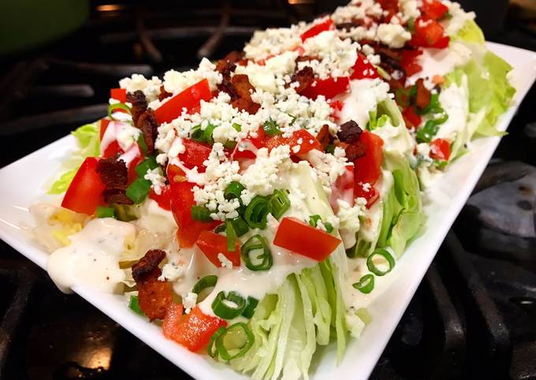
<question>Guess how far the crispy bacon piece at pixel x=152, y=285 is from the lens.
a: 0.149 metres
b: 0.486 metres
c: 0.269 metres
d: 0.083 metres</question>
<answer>c: 0.269 metres</answer>
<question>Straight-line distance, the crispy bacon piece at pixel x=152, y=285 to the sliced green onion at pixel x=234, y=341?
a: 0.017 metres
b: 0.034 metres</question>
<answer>b: 0.034 metres</answer>
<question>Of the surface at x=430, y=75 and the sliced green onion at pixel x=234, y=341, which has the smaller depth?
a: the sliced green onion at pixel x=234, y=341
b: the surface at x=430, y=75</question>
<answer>a: the sliced green onion at pixel x=234, y=341</answer>
